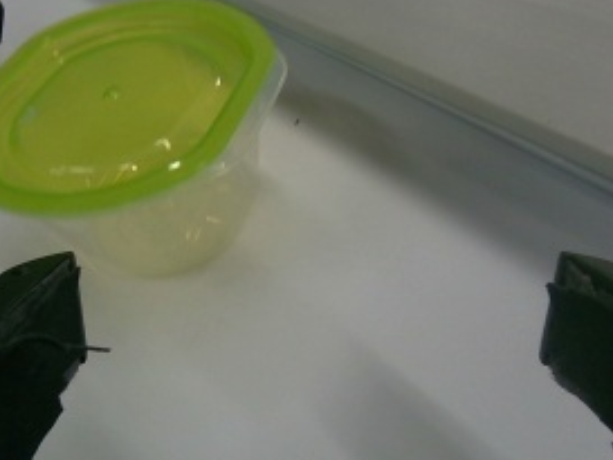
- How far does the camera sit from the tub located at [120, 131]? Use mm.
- ~152 mm
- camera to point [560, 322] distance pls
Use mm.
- ~86 mm
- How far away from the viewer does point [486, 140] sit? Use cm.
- ~21 cm
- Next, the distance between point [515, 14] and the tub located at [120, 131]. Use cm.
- ~18 cm
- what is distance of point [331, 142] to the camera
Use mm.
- ~216 mm
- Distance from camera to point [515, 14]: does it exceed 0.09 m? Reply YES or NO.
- YES
